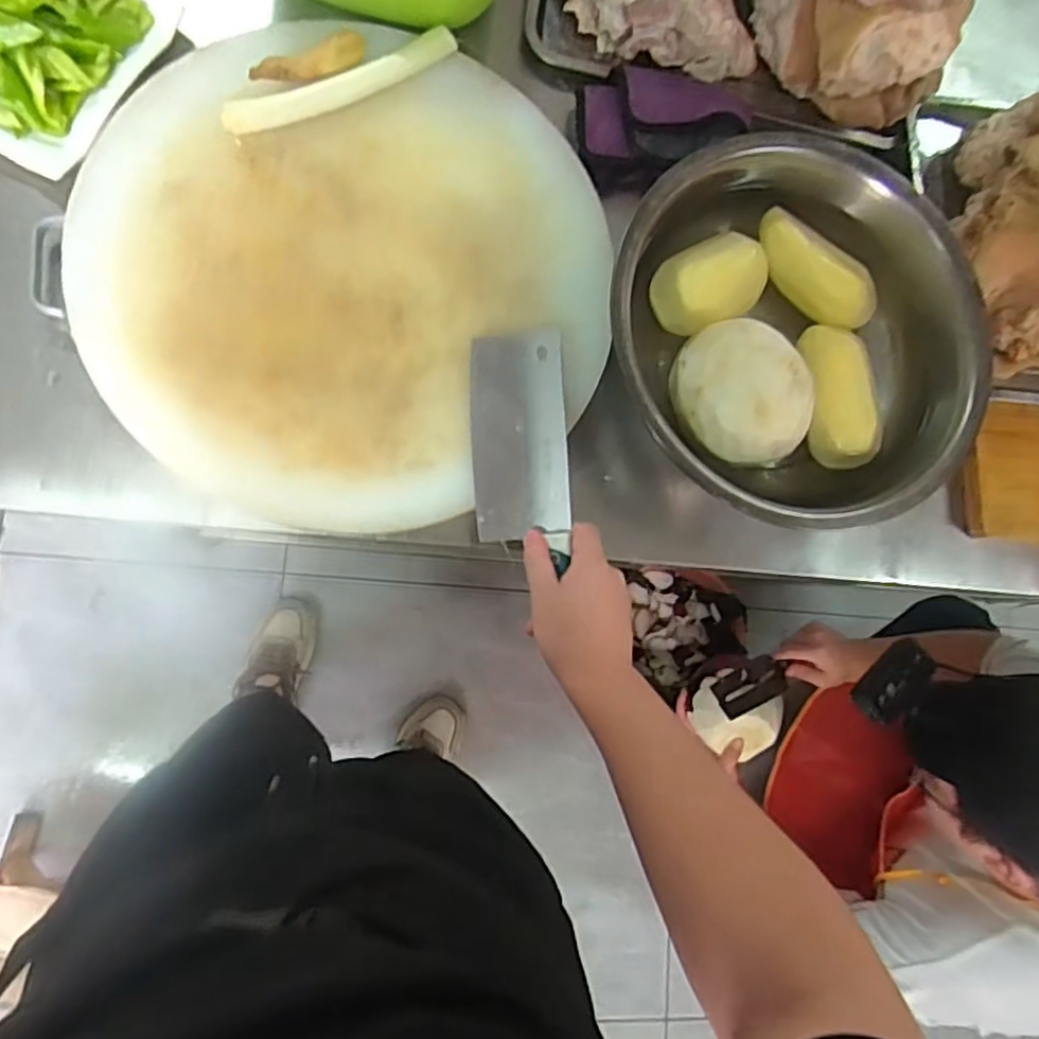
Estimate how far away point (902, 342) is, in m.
0.588
